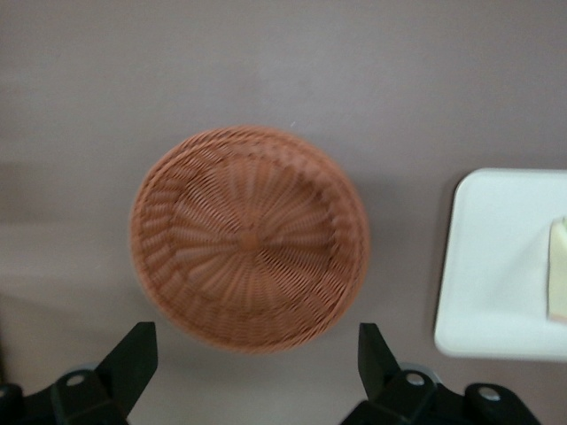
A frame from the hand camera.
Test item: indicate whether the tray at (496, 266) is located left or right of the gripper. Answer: Pretty sure it's right.
